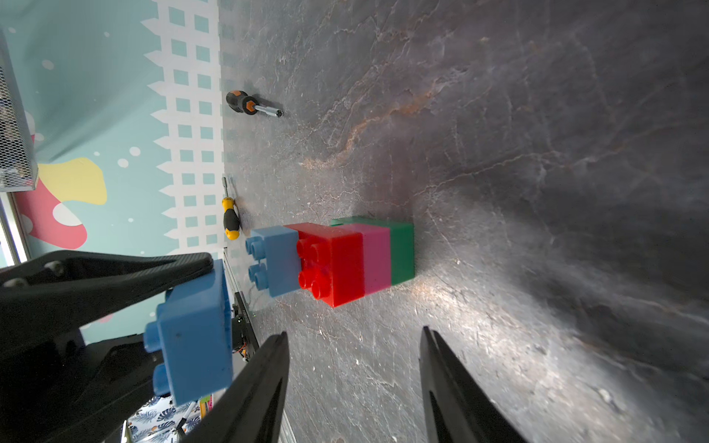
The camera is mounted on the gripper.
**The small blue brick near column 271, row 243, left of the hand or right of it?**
Left.

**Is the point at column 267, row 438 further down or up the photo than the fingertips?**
Down.

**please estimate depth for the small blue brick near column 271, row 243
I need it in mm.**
133mm.

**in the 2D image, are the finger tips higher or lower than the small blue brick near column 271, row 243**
Lower.

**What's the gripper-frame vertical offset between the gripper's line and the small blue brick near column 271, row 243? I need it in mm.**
16mm up.

